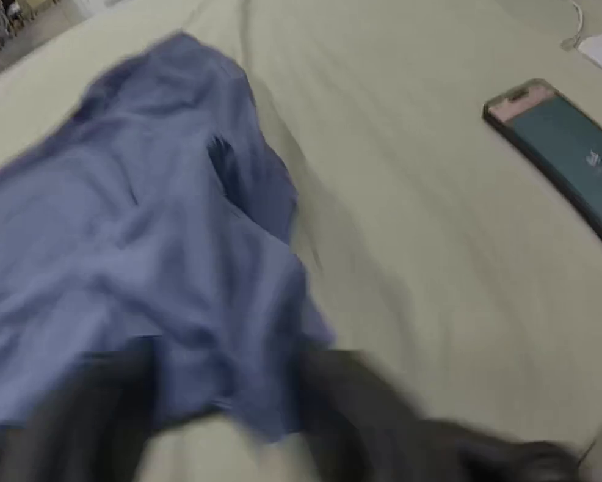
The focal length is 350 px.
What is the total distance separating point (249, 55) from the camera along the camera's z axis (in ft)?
1.114

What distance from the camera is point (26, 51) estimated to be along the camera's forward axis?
3061 mm

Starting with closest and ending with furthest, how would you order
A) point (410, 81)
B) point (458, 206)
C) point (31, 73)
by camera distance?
point (458, 206) → point (410, 81) → point (31, 73)

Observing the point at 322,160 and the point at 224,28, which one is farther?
the point at 224,28

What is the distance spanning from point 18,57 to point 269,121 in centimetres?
516.6

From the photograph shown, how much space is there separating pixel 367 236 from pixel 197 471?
15.2cm

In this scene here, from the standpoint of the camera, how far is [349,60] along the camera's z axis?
0.969 ft

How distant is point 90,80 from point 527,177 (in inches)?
22.07

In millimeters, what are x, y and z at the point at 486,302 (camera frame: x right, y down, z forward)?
(97, 33, 166)

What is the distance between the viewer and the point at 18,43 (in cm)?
372.8

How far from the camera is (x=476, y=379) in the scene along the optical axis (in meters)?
0.148

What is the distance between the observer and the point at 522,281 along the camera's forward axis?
16.6cm

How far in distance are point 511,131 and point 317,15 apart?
0.277 m

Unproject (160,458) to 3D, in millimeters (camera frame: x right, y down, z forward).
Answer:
(-63, 113, 145)

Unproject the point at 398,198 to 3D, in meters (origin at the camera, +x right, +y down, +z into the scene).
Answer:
(0.060, -0.024, 0.208)

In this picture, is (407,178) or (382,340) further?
(407,178)

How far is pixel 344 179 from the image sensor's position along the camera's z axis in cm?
22.4

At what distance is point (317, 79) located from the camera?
11.39 inches

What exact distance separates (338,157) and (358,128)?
0.104 ft

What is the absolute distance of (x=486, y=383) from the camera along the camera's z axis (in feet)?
0.478

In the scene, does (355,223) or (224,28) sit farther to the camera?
(224,28)

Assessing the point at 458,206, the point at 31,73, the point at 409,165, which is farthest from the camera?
the point at 31,73

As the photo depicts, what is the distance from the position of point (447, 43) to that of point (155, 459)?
0.390m
